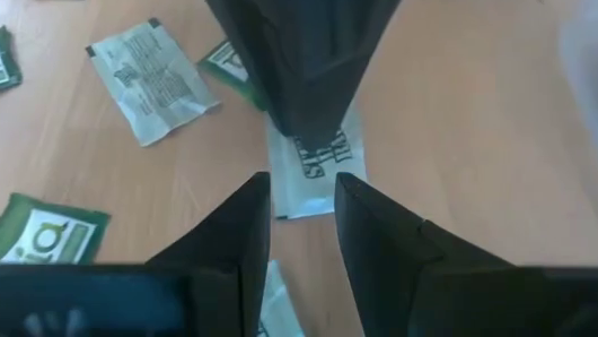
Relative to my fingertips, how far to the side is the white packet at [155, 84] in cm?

Left by 6.0 cm.

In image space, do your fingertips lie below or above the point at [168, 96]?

Below.

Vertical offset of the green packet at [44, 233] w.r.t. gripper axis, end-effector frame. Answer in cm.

Down by 1.9 cm.

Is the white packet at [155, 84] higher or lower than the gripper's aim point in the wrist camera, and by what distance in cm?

Up by 2.1 cm.

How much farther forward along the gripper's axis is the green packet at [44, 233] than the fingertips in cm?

0.7 cm.

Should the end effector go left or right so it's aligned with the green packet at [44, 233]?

Left.

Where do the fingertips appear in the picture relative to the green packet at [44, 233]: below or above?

Above.

